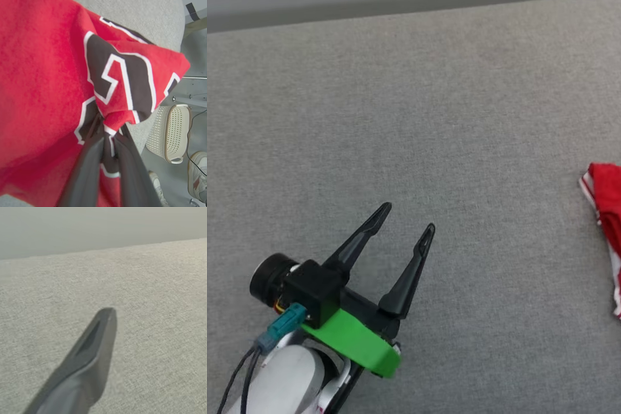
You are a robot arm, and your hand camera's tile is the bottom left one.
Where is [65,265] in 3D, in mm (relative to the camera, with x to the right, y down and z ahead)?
(-45, -56, 372)

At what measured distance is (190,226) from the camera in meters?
0.716

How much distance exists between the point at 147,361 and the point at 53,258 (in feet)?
0.723

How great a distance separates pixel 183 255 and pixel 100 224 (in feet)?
0.805

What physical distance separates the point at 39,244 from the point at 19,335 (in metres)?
0.383

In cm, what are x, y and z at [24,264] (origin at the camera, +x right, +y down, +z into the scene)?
(-9.3, -5.6, 37.0)

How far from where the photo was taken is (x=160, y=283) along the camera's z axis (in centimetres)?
34.0

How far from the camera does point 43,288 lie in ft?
1.025

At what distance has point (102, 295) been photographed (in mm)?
307

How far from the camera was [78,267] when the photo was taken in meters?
0.366

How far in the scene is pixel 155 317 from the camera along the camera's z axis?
0.931 feet

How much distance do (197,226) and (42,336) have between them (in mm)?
607

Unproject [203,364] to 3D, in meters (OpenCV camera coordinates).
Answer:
(0.085, 0.046, 0.237)

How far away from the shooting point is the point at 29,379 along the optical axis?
0.215 metres

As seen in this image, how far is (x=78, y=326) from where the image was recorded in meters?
0.263

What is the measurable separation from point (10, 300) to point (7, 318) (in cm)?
2.9

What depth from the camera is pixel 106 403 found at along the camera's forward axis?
20.2cm
